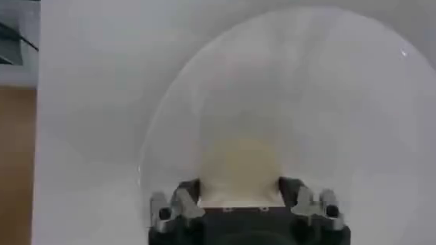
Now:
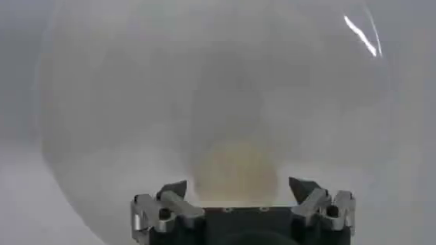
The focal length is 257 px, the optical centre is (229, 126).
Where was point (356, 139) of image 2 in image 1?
[425, 216]
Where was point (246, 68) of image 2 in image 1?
[323, 147]
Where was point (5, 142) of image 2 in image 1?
[107, 212]
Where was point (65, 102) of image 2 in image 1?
[162, 180]
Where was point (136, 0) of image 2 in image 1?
[230, 87]
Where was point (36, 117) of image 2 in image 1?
[134, 191]
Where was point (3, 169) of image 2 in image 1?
[103, 236]
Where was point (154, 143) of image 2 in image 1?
hidden
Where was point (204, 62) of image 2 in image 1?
[285, 142]
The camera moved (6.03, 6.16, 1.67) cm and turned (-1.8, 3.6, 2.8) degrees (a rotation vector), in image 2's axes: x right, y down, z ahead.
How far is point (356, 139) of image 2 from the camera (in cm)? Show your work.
Match in image 1: (425, 216)
Lens distortion: small
Corrected for the turn = (425, 216) rotated by (1.8, -3.6, -2.8) degrees = (403, 195)
Parallax in y = 195 - 139 = 56 px
Pixels from centre = 195 - 126 = 69 px
Depth = (focal length * move down - pixels from centre * move ahead) / parallax = (257 * 6.16 - 69 * 1.67) / 56 = (1583.12 - 115.23) / 56 = 1467.89 / 56 = 26.2 cm
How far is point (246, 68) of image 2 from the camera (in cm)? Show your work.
Match in image 1: (323, 147)
Lens distortion: small
Corrected for the turn = (323, 147) rotated by (1.8, -3.6, -2.8) degrees = (306, 134)
Parallax in y = 134 - 68 = 66 px
Pixels from centre = 134 - 126 = 8 px
Depth = (focal length * move down - pixels from centre * move ahead) / parallax = (257 * 6.16 - 8 * 1.67) / 66 = (1583.12 - 13.36) / 66 = 1569.76 / 66 = 23.8 cm
